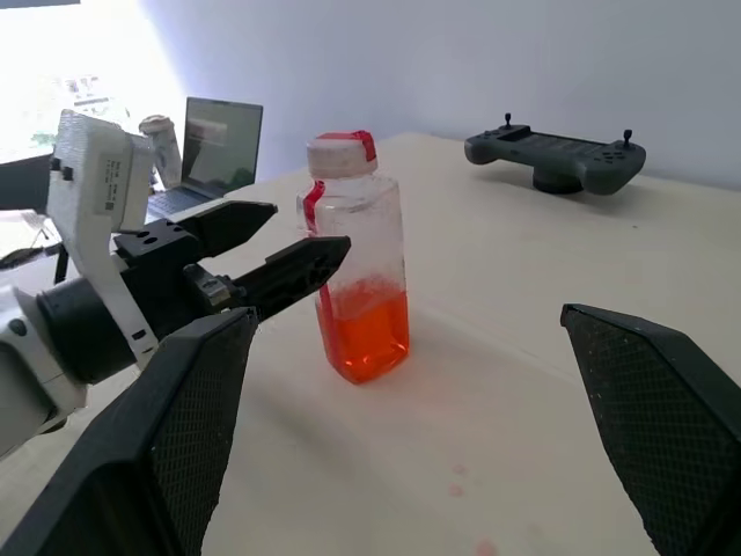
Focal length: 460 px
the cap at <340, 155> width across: 3.9 cm
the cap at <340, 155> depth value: 26.4 cm
